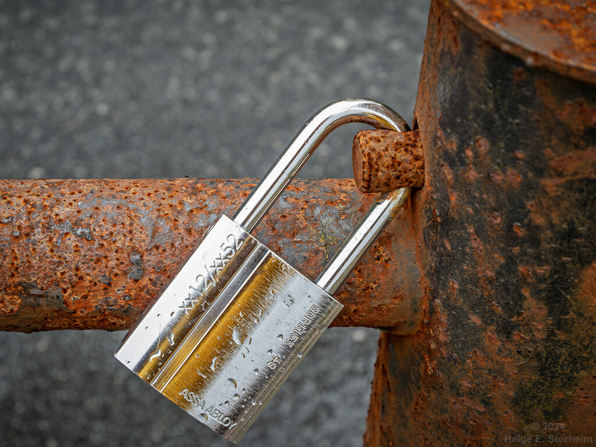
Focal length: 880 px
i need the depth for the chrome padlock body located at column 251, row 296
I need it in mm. Approx. 292 mm
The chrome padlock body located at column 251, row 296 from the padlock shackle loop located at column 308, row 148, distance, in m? Approx. 0.053 m
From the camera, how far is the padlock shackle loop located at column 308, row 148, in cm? Approx. 29.7 cm
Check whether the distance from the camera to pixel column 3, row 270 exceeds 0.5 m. No
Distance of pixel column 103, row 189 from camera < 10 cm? No
